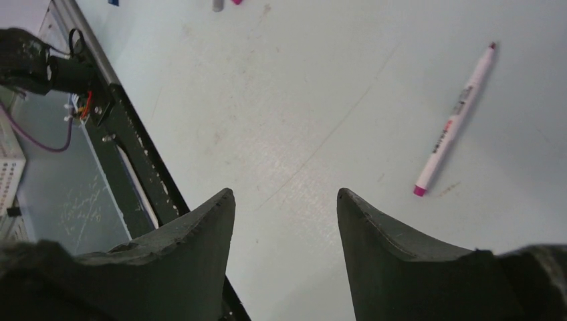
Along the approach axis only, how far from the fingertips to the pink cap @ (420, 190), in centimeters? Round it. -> 5
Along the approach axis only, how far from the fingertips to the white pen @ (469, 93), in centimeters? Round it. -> 11
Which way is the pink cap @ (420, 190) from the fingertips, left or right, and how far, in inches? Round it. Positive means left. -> -5
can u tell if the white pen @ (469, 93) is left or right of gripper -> right
